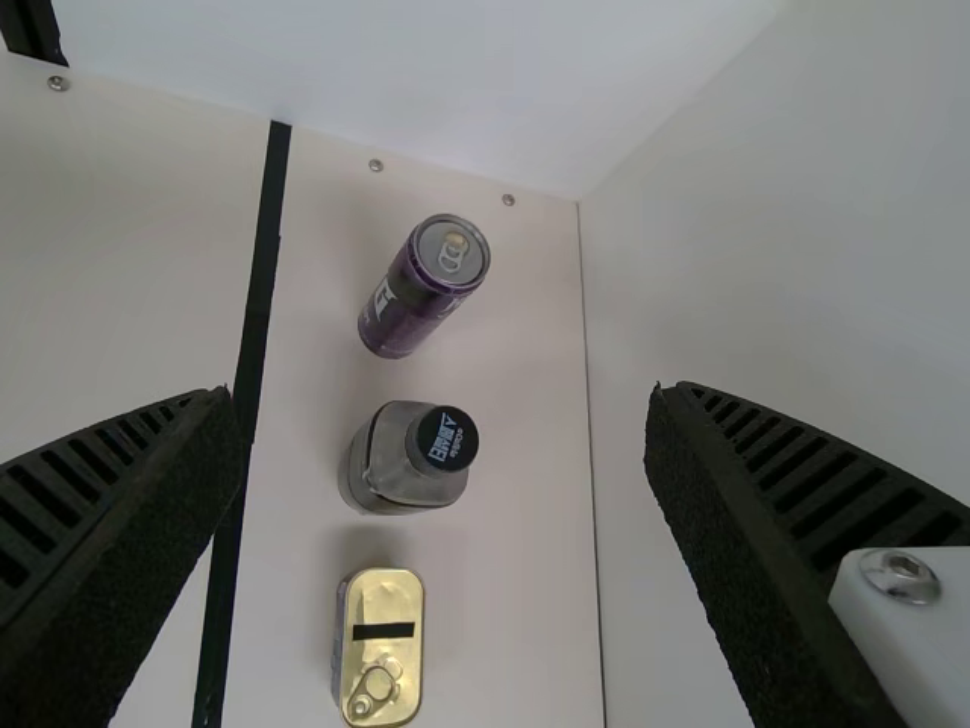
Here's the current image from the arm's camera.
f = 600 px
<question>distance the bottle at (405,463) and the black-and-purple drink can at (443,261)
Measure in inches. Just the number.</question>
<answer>5.2</answer>
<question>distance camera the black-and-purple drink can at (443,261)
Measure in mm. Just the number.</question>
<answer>389</answer>
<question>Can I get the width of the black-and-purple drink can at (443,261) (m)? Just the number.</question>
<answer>0.052</answer>
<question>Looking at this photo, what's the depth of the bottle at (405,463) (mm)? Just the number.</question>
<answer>350</answer>
